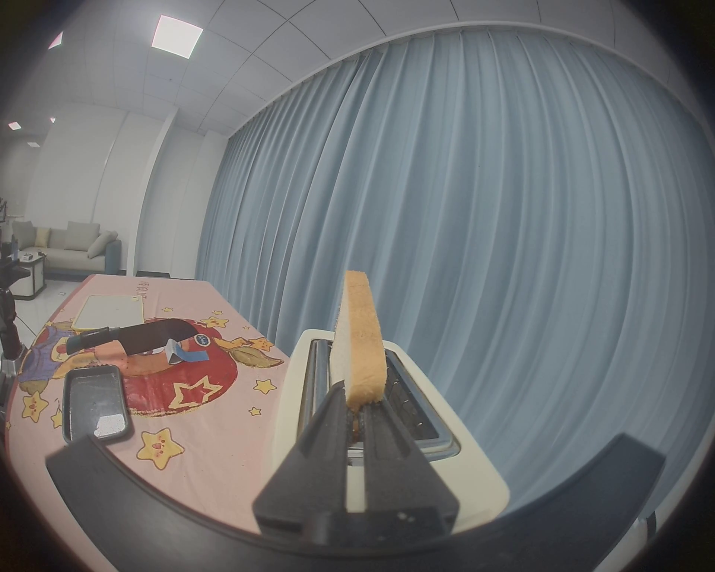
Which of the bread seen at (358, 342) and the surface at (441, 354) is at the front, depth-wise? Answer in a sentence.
Looking at the bread seen at (358, 342) and the surface at (441, 354), the camera sits closer to the bread seen at (358, 342).
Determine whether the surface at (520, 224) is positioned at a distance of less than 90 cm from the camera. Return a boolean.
True
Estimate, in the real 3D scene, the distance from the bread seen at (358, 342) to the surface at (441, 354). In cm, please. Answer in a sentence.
The direct distance between the bread seen at (358, 342) and the surface at (441, 354) works out to 70.7 cm.
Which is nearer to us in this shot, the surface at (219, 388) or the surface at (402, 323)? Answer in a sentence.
Comparing the surface at (219, 388) and the surface at (402, 323), the smaller distance from the camera belongs to the surface at (219, 388).
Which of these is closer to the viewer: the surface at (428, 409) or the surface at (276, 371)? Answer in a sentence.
Of the surface at (428, 409) and the surface at (276, 371), the lower depth value goes to the surface at (428, 409).
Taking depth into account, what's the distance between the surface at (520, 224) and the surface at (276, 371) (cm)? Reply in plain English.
Straight-line distance, the surface at (520, 224) to the surface at (276, 371): 85.4 cm.
